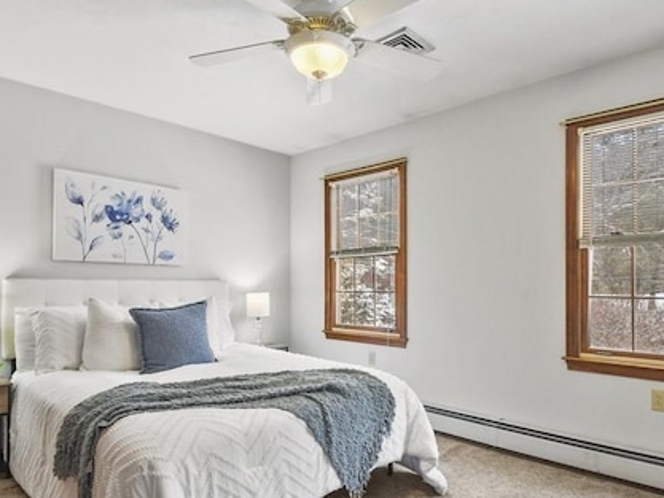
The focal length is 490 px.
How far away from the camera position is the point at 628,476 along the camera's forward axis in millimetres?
2729

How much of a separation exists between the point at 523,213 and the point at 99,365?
9.52 feet

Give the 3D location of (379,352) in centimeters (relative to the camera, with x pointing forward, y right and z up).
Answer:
(424, 42, -91)

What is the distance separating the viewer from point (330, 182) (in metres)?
4.80

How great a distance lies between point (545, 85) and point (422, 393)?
2.45m

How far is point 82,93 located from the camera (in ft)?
12.1

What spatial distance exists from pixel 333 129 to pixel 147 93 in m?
1.52

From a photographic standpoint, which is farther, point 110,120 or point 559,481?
point 110,120

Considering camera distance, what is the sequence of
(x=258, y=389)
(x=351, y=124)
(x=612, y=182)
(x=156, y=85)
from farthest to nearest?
(x=351, y=124) → (x=156, y=85) → (x=612, y=182) → (x=258, y=389)

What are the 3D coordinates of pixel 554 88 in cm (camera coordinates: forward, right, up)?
(324, 148, 105)

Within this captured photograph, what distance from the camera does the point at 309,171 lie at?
502 cm

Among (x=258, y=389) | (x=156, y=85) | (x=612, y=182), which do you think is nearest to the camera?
(x=258, y=389)

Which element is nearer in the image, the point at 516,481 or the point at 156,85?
the point at 516,481

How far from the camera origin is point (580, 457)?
294 centimetres

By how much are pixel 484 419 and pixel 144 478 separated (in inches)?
99.6

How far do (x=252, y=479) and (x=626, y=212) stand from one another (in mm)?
2571

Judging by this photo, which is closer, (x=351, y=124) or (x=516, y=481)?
(x=516, y=481)

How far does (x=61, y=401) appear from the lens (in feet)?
7.97

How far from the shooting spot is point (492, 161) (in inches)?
139

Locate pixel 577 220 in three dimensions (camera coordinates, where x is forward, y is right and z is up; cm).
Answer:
(306, 156, 18)

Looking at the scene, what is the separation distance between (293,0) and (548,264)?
219 cm

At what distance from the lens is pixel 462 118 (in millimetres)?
3744

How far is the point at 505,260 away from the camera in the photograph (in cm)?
341
